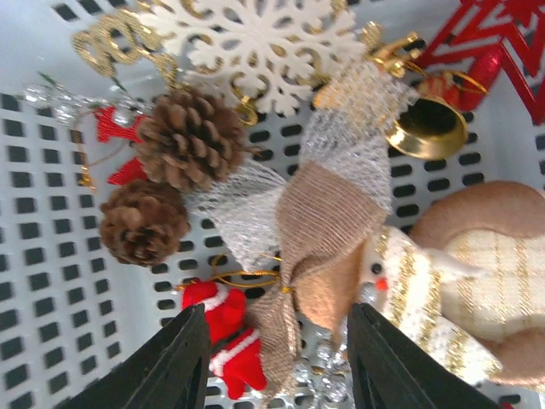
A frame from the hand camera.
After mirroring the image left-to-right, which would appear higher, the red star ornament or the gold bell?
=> The red star ornament
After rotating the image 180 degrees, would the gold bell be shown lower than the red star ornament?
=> No
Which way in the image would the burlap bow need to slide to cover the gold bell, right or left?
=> Right
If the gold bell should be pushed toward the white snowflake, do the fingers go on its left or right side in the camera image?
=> Right
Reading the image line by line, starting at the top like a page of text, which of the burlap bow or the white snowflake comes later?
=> The burlap bow
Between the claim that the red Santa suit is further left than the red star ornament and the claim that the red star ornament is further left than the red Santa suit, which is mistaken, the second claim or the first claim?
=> The second claim
